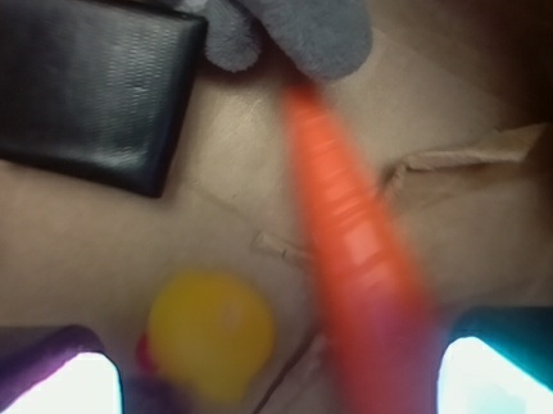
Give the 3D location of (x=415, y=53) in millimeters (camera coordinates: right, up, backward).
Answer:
(45, 49, -136)

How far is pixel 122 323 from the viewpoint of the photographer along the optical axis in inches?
5.21

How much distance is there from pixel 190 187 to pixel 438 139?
3.13 inches

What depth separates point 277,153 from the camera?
0.435ft

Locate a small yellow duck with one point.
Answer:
[209,333]

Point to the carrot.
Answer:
(359, 286)

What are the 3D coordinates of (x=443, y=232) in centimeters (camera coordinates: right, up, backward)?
(5.3, -0.8, -13.5)

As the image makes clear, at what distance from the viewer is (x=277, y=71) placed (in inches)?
5.15

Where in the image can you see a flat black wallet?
(78, 81)

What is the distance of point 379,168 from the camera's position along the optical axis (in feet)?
0.438

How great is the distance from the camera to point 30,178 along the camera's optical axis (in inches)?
5.03

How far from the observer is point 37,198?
0.128 metres

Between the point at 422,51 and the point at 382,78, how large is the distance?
16mm

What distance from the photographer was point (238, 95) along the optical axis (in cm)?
13.1

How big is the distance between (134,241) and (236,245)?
3.3 centimetres

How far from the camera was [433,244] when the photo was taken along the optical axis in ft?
0.441

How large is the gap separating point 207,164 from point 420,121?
0.069 m

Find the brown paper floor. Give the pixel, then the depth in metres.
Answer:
[484,81], 0.135 metres
